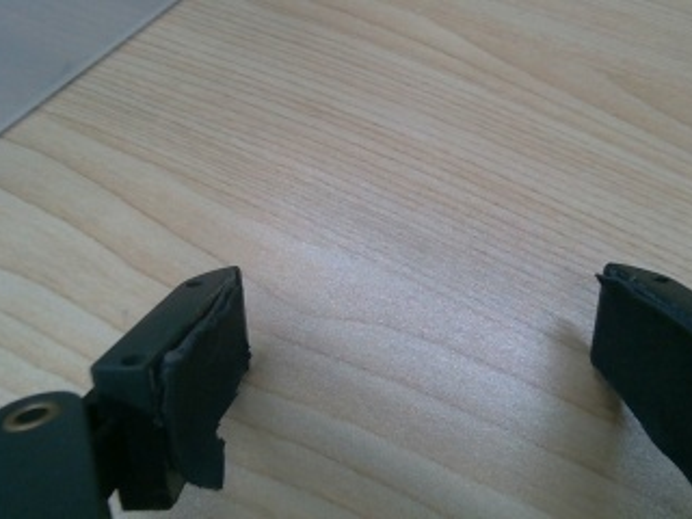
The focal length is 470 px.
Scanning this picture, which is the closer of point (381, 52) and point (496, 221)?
point (496, 221)

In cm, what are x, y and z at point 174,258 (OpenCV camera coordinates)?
(-4.2, 0.0, 11.9)

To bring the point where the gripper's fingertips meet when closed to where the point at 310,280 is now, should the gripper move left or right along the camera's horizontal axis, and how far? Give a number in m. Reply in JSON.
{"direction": "left", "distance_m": 0.026}

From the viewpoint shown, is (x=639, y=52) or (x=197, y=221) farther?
(x=639, y=52)

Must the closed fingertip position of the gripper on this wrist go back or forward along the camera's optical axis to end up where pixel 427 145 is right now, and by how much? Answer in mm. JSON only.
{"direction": "forward", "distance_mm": 21}

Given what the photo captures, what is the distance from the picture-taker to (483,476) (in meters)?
0.090

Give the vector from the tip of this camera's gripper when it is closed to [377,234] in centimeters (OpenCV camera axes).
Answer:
(-0.9, -1.3, 0.8)

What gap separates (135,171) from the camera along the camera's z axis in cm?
13.4

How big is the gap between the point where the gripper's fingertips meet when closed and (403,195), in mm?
27

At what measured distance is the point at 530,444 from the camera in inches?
3.65

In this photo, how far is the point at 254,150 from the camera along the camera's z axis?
0.135 m

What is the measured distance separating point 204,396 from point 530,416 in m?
0.065

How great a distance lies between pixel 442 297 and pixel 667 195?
6.9 centimetres

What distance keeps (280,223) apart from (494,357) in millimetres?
62

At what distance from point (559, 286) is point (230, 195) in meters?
0.087

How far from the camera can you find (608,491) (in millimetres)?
87

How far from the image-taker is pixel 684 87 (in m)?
0.137

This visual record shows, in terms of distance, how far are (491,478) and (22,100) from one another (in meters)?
0.168

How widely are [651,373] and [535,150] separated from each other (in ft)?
0.252

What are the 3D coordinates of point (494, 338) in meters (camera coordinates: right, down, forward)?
(0.034, 0.018, 0.104)

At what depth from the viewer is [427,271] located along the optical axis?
4.44 inches

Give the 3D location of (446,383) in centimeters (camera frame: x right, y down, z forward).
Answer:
(2.2, 2.7, 10.0)

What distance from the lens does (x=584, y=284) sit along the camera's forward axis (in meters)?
0.108

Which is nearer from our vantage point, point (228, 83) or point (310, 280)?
point (310, 280)

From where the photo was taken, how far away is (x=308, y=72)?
15.0 cm
